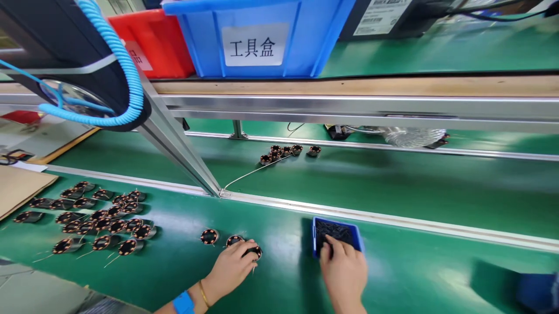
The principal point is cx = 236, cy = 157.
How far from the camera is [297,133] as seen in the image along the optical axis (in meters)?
0.814

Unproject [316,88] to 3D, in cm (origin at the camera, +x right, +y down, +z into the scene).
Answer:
(7.6, -8.8, 13.2)

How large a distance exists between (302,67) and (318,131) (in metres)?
0.790

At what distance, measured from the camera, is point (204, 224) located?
0.491 meters

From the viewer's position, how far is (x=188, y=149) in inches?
10.13

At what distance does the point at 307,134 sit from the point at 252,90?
76.8cm

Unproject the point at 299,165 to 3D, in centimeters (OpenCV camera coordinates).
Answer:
(29.8, 4.9, 65.3)

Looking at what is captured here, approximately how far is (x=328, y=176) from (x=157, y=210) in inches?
29.42

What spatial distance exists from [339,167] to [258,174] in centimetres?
37.2

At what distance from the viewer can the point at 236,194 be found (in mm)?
554

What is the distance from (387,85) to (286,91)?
0.084 metres

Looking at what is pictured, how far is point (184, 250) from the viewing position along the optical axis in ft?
1.489

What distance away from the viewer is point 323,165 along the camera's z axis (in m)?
0.643

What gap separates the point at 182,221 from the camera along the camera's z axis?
0.505 meters

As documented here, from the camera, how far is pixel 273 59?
0.118m

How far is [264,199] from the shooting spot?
0.534 metres

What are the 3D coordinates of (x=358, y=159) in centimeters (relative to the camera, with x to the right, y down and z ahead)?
(57.4, 1.2, 64.7)
